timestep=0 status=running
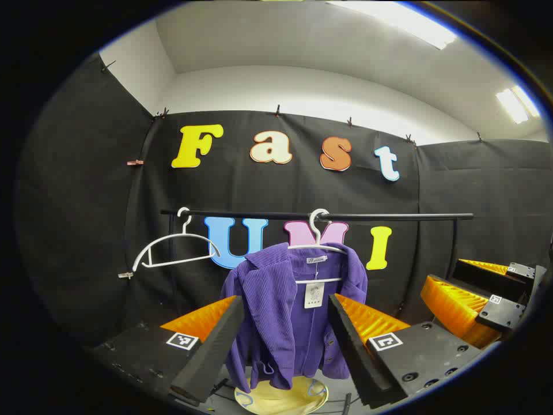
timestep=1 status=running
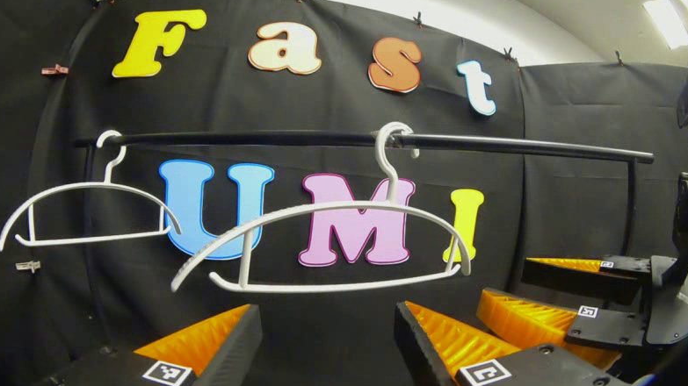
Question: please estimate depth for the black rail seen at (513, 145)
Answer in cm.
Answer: I'd say 27.0cm.

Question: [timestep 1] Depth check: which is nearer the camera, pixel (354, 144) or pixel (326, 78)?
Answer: It looks like pixel (354, 144) is nearer.

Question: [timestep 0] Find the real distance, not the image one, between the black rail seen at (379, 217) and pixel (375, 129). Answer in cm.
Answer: About 116.5cm, straight-line.

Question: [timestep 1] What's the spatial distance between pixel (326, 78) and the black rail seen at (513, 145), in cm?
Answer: Looks like 71.0cm.

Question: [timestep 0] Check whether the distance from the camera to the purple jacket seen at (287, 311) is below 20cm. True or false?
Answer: false

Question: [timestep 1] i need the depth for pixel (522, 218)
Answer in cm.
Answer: About 101.0cm from the camera.

